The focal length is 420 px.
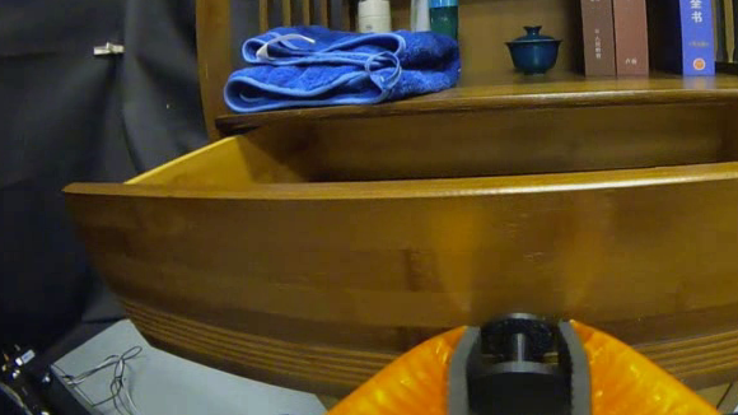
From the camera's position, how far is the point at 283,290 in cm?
16.8

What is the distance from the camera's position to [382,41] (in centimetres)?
31.0

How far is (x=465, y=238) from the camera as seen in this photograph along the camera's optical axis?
132 millimetres

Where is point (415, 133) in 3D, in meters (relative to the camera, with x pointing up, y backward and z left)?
(0.087, -0.423, -0.046)

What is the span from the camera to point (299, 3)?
0.48 metres

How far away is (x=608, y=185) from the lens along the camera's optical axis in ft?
0.36

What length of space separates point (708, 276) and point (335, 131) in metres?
0.40

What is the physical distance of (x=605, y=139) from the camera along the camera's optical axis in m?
0.36

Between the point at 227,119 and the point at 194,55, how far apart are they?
36.99 inches

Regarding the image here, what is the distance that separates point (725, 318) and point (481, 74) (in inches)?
18.35

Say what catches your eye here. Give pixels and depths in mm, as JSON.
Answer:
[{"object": "drawer", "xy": [526, 242], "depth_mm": 125}, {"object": "small lidded cup", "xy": [533, 50], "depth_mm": 428}, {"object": "folded blue towel", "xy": [341, 66], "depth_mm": 305}, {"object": "dark knob", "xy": [517, 344], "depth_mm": 123}, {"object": "teal box", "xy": [437, 8], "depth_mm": 451}, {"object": "pump bottle", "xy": [373, 0], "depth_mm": 476}]

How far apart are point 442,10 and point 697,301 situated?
463 millimetres

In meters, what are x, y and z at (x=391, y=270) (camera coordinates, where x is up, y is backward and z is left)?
(-0.025, -0.146, -0.007)

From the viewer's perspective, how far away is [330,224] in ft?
0.48

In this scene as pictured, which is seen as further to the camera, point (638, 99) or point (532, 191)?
point (638, 99)

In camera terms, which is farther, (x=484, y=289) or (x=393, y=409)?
(x=484, y=289)

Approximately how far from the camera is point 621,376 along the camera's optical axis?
0.09 meters

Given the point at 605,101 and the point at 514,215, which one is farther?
the point at 605,101
